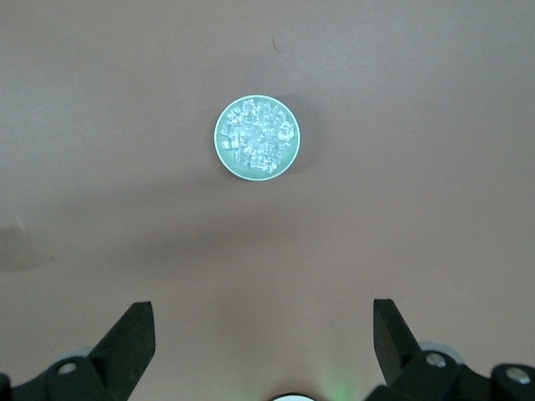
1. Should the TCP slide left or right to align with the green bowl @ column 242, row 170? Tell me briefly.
Left, no doubt.
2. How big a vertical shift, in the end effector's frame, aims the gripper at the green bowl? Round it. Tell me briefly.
1 cm up in the wrist view.
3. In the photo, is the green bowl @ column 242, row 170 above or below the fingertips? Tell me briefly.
In the photo, the green bowl @ column 242, row 170 is above the fingertips.
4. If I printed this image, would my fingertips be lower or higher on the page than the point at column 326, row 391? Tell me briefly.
In the image, the fingertips appear higher than the point at column 326, row 391.
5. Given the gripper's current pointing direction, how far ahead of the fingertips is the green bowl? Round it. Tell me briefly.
45 cm ahead.
